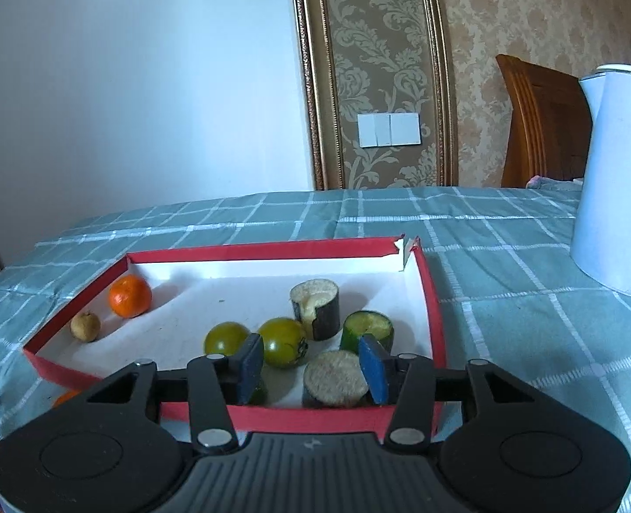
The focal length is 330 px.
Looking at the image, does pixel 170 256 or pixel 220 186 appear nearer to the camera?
pixel 170 256

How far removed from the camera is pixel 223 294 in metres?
0.306

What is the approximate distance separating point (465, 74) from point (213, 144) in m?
0.792

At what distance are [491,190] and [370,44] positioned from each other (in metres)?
0.494

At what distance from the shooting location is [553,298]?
0.797ft

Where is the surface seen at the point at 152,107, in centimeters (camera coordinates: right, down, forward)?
(-46.9, -43.4, 79.5)

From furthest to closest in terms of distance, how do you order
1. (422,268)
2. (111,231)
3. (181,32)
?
(181,32) > (111,231) > (422,268)

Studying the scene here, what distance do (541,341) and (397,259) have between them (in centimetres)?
15.6

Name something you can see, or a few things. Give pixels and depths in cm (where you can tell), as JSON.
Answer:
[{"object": "white kettle", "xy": [622, 181]}, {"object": "cut stump", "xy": [335, 378], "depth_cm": 16.1}]

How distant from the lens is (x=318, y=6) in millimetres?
653

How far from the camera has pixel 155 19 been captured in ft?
2.232

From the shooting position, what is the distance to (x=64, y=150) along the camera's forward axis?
78.2cm

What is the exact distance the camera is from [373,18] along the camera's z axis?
2.262 ft

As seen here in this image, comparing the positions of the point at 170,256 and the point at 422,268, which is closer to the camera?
the point at 422,268

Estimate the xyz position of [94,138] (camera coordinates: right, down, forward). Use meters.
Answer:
(-0.678, -0.369, 0.795)

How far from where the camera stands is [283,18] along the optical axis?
73.4 cm

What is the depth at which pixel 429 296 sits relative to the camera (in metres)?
0.224

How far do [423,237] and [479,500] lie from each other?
374mm
